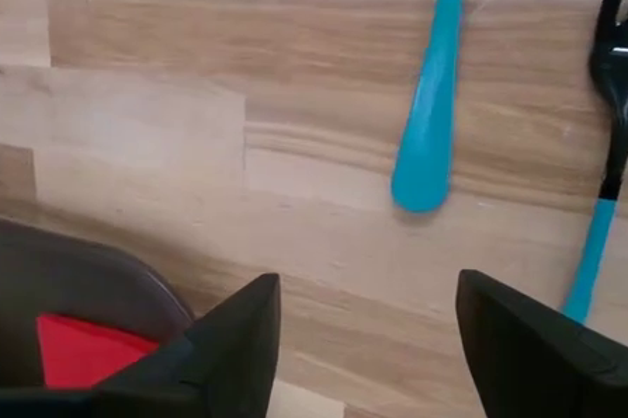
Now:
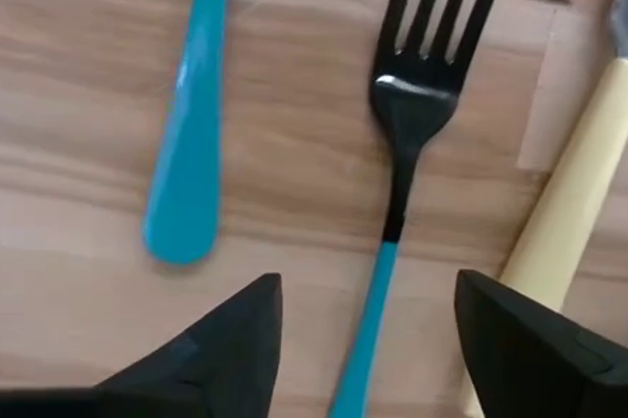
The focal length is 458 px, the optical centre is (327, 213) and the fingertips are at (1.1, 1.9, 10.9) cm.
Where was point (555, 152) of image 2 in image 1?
out of view
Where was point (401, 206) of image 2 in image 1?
[619, 168]
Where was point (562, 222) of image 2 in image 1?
out of view
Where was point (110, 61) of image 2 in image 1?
[376, 60]
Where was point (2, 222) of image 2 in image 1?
[301, 180]
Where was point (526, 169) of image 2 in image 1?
out of view
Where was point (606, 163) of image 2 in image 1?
out of view
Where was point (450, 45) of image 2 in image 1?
out of view
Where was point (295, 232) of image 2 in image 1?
[514, 190]
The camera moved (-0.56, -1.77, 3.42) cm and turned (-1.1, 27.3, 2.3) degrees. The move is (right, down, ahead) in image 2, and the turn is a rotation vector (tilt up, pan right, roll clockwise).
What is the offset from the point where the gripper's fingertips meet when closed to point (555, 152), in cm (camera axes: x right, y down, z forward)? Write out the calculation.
Same point in image 1: out of view, so can't triangulate
Estimated depth: about 13.4 cm
Right of the camera = (x - centre x) * depth / focal length = (555 - 327) * 13.4 / 458 = 6.7 cm
Down from the camera = (y - centre y) * depth / focal length = (152 - 213) * 13.4 / 458 = -1.8 cm
Offset = (right, down, depth) - fingertips = (6.7, -1.8, 13.4) - (1.1, 1.9, 10.9) = (5.6, -3.7, 2.5) cm
Between the fingers? no
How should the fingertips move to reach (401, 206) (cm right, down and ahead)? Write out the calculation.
Same point in image 1: (619, 168)
Lens distortion: small
With the camera's turn undone = (619, 168) rotated by (1.1, -27.3, -2.3) degrees = (367, 161)
Shift in y = 161 - 206 = -45 px
Pixels from centre = 161 - 213 = -52 px
Depth = (focal length * move down - pixels from centre * move ahead) / shift = (458 * (-1.77) - (-52) * 3.42) / (-45) = (-810.66 - (-177.84)) / (-45) = -632.82 / (-45) = 14.1 cm
Right of the camera = (x - centre x) * depth / focal length = (401 - 327) * 14.1 / 458 = 2.3 cm
Down from the camera = (y - centre y) * depth / focal length = (206 - 213) * 14.1 / 458 = -0.2 cm
Offset = (right, down, depth) - fingertips = (2.3, -0.2, 14.1) - (1.1, 1.9, 10.9) = (1.2, -2.1, 3.2) cm
Between the fingers? no
